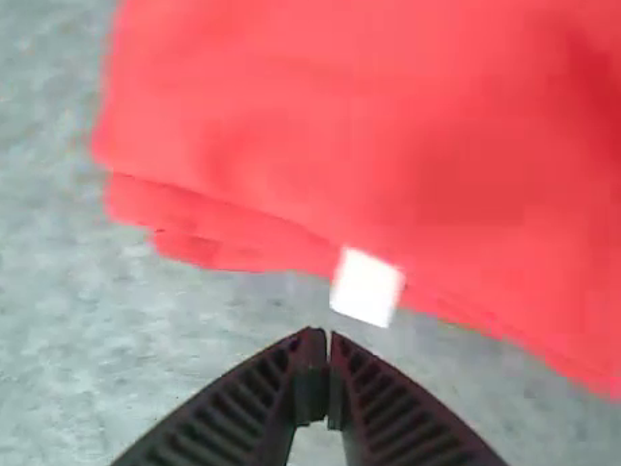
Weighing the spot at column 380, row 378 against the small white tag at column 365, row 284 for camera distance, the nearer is the spot at column 380, row 378.
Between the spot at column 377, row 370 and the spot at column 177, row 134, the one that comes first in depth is the spot at column 377, row 370.
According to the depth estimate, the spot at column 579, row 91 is 0.16m from the camera.
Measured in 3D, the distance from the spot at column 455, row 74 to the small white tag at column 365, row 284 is 0.06m.
